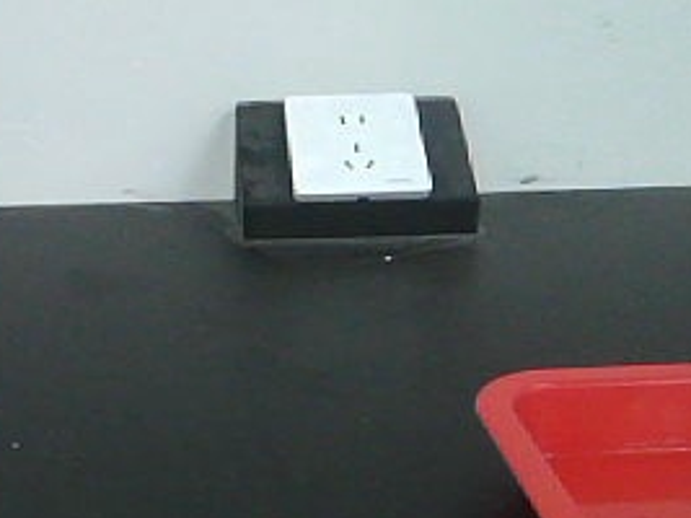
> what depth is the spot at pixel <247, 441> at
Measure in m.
Approx. 0.545 meters
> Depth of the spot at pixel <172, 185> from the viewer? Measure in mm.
Approx. 872 millimeters
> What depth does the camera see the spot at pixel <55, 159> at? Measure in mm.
Approx. 855 millimeters
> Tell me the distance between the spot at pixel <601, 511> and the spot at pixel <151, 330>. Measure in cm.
Approx. 26.3 centimeters
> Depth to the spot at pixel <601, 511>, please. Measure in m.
Approx. 0.495 meters
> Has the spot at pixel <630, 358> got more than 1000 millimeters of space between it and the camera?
No
